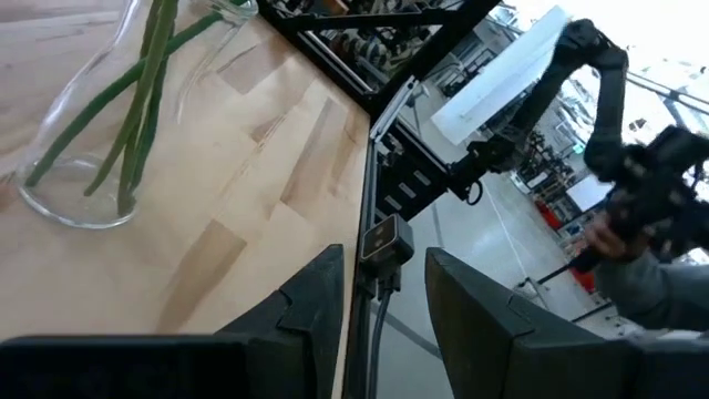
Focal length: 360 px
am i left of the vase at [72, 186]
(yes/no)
no
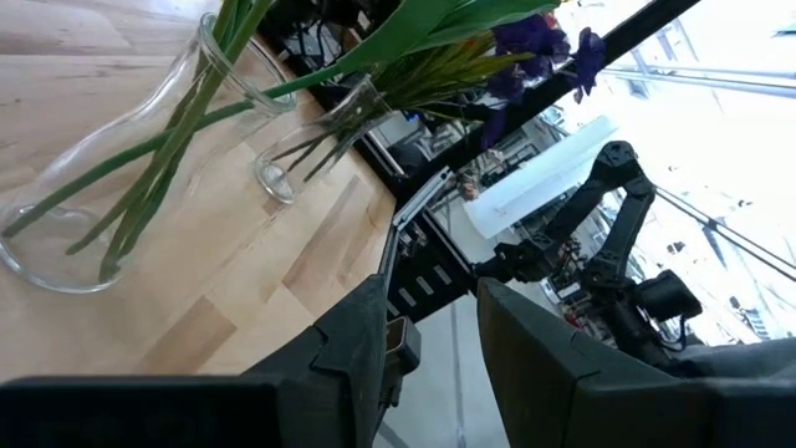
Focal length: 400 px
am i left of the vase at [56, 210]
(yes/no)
no
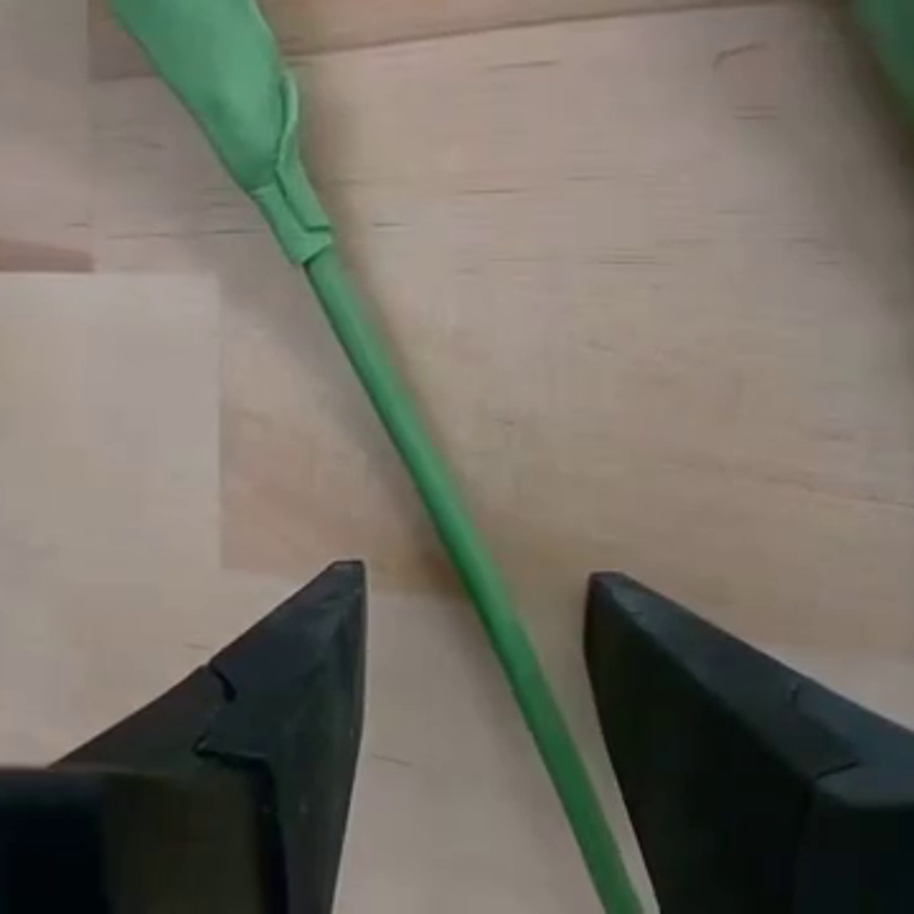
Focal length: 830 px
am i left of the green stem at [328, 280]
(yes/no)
no
